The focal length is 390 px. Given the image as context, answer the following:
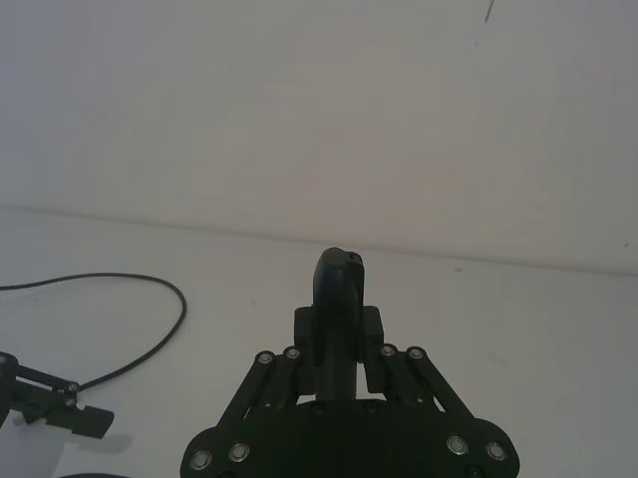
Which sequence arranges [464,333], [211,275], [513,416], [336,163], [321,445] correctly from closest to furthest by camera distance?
[321,445] → [513,416] → [464,333] → [211,275] → [336,163]

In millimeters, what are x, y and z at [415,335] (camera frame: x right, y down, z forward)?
(90, 92, 373)

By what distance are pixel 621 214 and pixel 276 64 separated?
490 mm

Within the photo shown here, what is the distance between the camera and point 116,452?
0.27 meters

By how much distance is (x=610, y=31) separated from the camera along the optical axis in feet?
1.40

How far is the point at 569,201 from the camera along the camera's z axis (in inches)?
20.44

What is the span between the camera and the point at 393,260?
1.583 ft

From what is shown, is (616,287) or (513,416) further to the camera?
(616,287)

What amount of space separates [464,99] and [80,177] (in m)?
0.55

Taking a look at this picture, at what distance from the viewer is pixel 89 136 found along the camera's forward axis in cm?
54.7

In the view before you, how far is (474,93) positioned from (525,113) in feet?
0.23

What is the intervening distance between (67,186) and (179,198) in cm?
17.5

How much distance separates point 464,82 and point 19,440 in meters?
0.54

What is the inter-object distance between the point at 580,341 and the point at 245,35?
49.4 centimetres

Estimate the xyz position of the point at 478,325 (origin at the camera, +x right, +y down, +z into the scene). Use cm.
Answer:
(15.7, 8.6, 38.8)

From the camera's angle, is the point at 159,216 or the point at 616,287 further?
the point at 159,216

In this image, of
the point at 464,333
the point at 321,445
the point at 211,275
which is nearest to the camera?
the point at 321,445

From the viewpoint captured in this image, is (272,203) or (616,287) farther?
(272,203)

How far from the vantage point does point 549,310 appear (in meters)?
0.41

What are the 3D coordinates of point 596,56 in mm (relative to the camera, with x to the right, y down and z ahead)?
(314, -208, 441)

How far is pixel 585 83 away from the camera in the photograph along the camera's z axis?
1.494 feet

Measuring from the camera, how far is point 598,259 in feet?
1.81

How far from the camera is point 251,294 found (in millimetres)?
413
